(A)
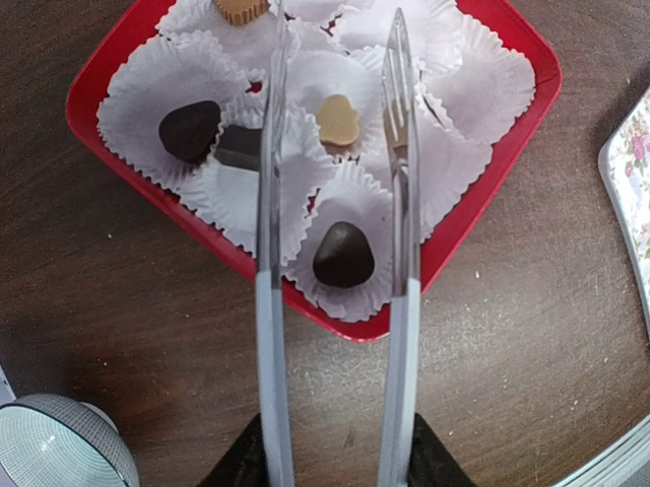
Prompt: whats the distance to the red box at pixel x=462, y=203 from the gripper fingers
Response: 12.1 cm

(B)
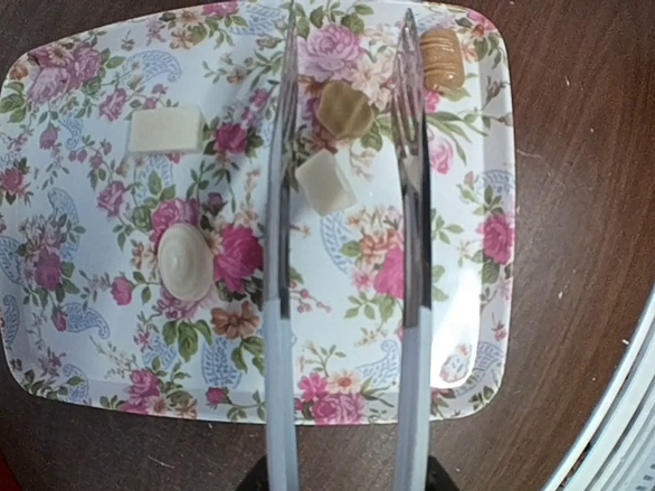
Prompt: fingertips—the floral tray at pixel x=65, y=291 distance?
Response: 18.9 cm

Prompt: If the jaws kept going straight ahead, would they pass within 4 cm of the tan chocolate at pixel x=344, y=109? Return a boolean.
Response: false

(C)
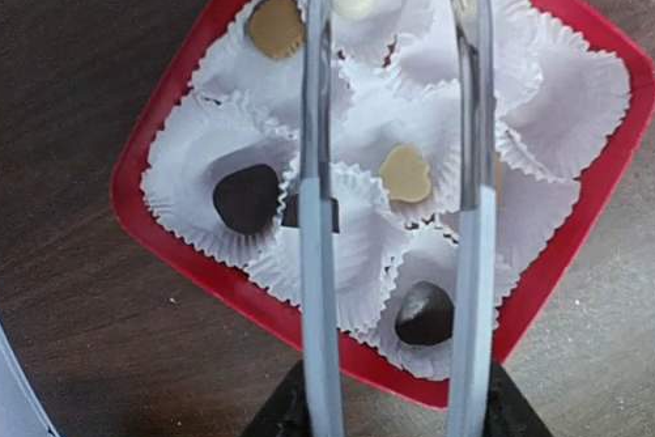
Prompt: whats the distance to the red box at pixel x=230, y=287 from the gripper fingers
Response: 10.7 cm

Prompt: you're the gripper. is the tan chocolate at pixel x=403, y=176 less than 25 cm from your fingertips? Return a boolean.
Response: true

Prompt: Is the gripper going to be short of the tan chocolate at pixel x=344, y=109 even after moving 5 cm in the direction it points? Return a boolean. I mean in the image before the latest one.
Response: true

